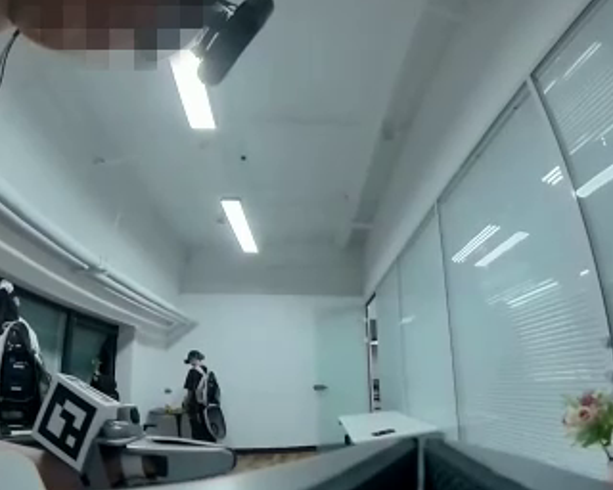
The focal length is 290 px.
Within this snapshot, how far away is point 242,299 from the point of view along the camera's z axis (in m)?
5.197

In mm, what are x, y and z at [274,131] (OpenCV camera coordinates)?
(-370, -1190, 3159)

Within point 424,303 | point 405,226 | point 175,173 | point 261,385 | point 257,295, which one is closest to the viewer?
point 424,303

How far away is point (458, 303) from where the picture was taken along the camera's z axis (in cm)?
154.5

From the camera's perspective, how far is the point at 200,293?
17.335 ft

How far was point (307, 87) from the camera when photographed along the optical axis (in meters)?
2.618

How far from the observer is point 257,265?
5468mm

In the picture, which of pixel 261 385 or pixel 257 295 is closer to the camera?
pixel 261 385

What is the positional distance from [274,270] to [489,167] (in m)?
4.434

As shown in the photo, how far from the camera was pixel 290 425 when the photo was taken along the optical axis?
4.251 metres

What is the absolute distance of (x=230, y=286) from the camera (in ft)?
17.431

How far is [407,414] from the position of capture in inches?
91.93

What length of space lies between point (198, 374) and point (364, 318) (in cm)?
278.8

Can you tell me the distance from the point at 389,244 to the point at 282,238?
2434 millimetres

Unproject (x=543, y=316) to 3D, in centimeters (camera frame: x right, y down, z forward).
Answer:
(87.4, 25.5, 80.7)

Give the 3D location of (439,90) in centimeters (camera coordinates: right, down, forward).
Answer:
(101.2, -136.1, 217.6)

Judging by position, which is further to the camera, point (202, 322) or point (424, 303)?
point (202, 322)

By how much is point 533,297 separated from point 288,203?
3.779 m

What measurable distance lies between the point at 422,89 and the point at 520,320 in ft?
7.919

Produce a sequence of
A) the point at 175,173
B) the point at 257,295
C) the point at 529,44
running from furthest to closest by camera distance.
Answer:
the point at 257,295
the point at 175,173
the point at 529,44

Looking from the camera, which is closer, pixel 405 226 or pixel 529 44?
pixel 529 44

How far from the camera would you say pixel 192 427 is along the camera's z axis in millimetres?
3623

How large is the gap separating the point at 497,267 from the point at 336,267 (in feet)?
13.937
